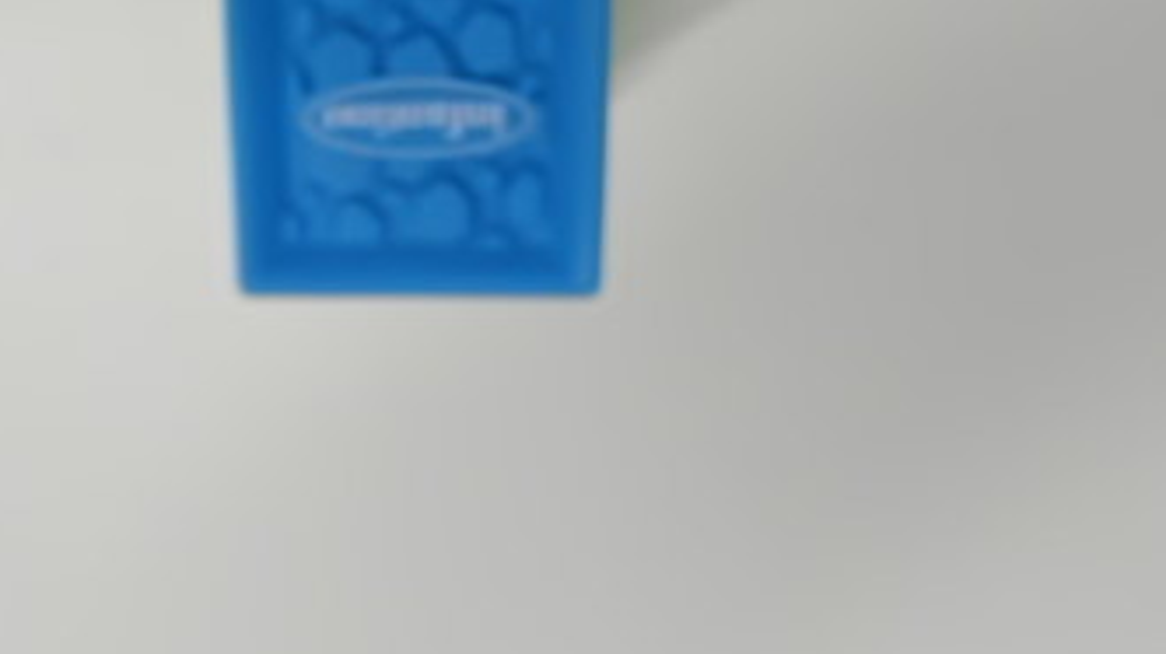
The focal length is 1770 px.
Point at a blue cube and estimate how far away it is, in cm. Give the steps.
Pixel: (418, 33)
Endpoints: (232, 90), (604, 90)
Size in the image = 604 − 232 = 372 px
True size ≈ 5.3 cm
Distance from the camera = focal length × true size ÷ size in the image = 1770 × 5.3 ÷ 372 = 25.2 cm
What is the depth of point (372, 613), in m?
0.39
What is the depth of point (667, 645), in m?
0.39
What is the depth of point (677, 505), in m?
0.38
